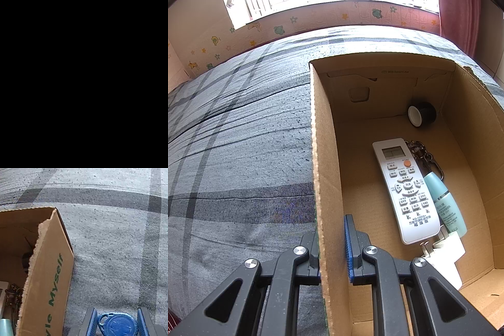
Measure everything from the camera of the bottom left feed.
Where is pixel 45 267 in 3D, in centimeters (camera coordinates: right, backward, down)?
(-4.1, -16.7, 1.5)

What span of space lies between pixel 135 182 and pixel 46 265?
1.030ft

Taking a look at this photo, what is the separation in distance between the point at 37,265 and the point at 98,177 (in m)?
0.324

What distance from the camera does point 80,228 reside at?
30.9 cm

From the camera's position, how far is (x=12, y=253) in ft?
0.963

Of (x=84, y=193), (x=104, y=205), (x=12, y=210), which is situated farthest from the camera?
(x=84, y=193)

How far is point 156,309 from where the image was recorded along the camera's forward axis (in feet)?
0.685

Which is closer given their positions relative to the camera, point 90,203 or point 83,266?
point 83,266

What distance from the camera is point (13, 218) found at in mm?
207

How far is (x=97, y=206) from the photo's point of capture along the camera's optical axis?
333mm

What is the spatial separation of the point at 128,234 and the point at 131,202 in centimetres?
8.6

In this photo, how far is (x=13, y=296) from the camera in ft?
0.806

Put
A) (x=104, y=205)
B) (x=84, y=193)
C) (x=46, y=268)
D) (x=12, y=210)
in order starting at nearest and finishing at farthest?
(x=46, y=268) < (x=12, y=210) < (x=104, y=205) < (x=84, y=193)

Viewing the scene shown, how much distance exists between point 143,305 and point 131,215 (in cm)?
17.9

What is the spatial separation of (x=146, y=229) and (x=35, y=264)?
21.9cm

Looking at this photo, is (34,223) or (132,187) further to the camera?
(132,187)

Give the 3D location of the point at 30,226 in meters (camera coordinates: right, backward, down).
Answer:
(-0.077, -0.219, -0.036)

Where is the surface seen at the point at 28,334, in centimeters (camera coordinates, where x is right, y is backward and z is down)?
(-5.4, -12.8, 7.1)

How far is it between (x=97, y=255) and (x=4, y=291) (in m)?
0.173

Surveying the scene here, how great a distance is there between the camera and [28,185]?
1.382 ft

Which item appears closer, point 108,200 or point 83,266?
point 83,266

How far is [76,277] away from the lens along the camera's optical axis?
0.258 m

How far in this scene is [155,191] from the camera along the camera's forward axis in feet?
1.107
